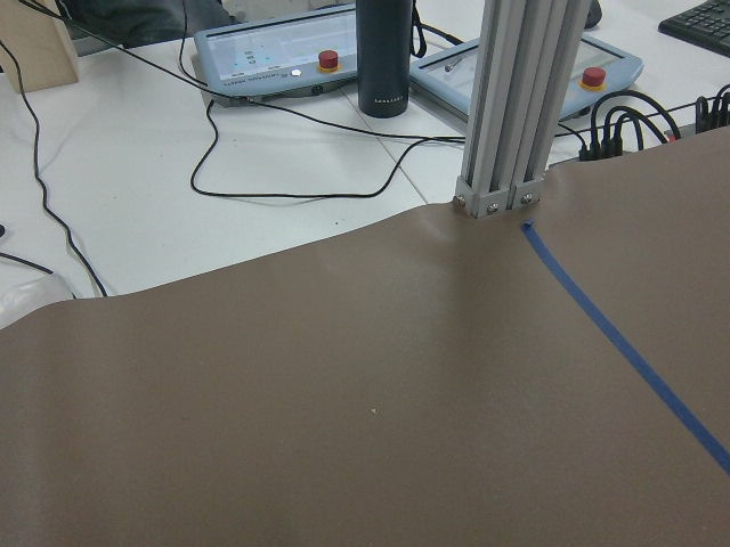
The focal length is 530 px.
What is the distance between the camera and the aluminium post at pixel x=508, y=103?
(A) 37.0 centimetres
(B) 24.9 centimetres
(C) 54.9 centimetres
A
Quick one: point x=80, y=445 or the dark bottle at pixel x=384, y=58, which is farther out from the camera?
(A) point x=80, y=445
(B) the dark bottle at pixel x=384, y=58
B
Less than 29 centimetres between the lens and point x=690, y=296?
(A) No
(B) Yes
A
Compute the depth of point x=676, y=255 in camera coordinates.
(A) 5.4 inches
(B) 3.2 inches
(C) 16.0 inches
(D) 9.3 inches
C
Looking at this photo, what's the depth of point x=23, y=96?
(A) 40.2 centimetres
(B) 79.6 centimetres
B
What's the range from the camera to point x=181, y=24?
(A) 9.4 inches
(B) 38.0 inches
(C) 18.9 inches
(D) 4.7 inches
B
